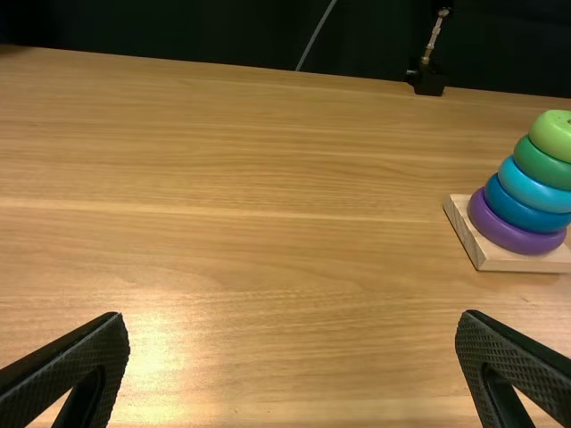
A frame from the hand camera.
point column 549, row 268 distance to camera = 0.29 metres
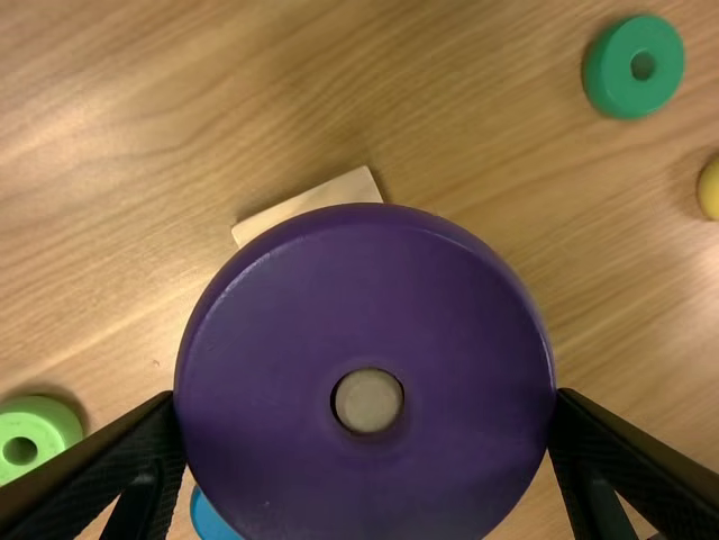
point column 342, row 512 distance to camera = 0.08 metres
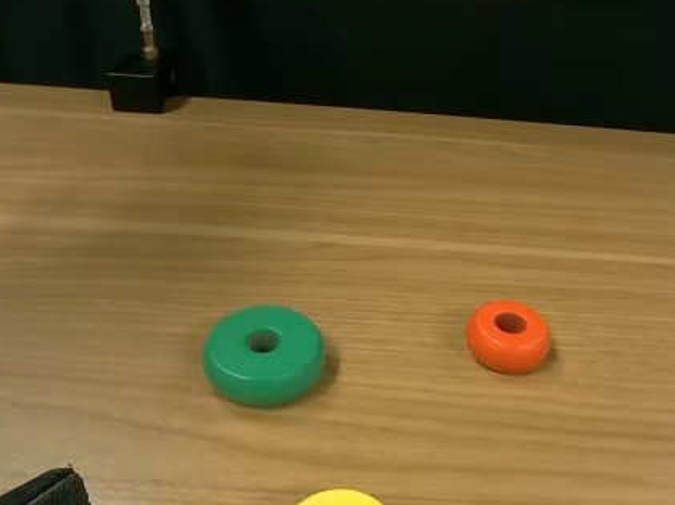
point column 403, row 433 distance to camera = 0.29 metres
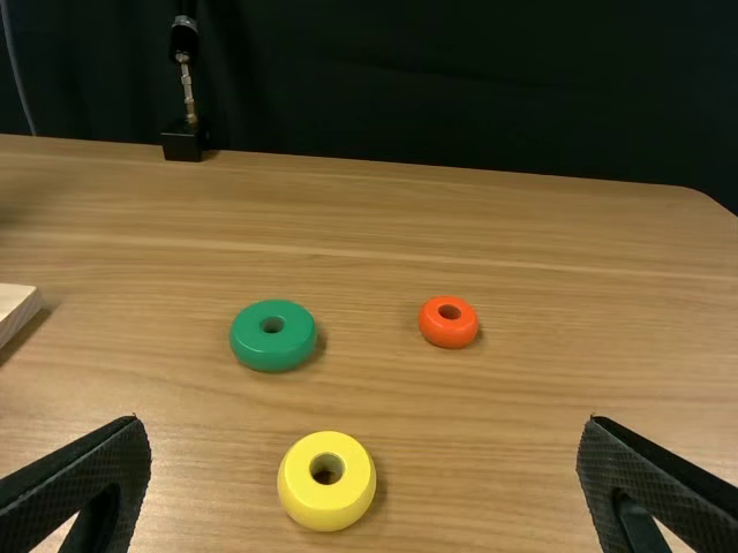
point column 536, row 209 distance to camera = 0.53 metres
